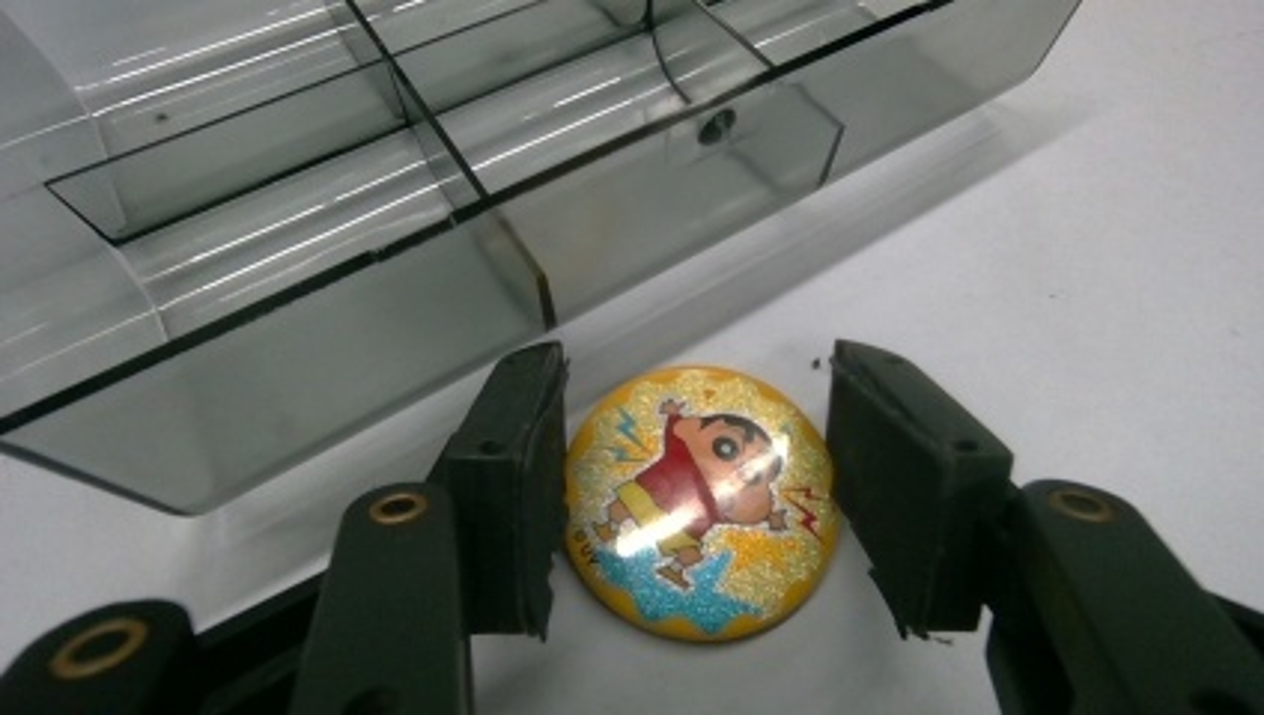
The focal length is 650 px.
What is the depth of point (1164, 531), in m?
0.103
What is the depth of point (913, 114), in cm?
12.3
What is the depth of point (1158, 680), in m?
0.045
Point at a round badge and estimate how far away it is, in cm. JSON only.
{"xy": [699, 472], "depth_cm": 8.9}
